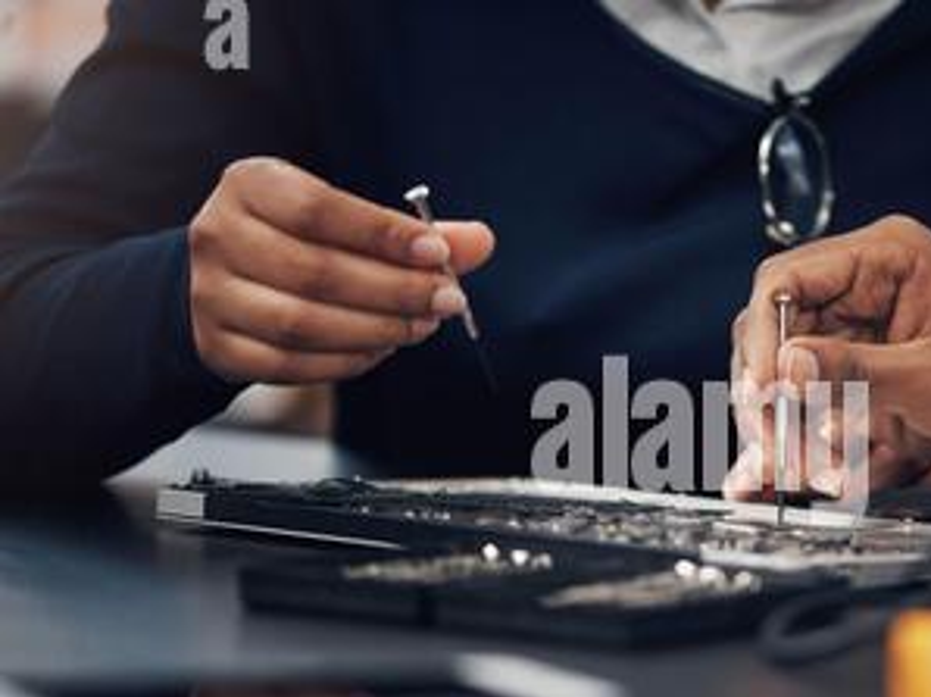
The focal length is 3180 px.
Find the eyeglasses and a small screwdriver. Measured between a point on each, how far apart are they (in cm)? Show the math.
Eyeglasses: pixel (795, 173), depth ~ 130.5 cm
Small screwdriver: pixel (782, 414), depth ~ 104.5 cm
Offset across the image ~ 10.4 cm
Depth offset = 130.5 - 104.5 = 26.0 cm
Total distance = sqrt(offset across the image**2 + depth offset**2) = sqrt(10.4**2 + 26.0**2) = 28.0 cm
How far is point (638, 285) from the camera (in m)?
1.307
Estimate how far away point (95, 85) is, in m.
1.383
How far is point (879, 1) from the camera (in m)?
1.344
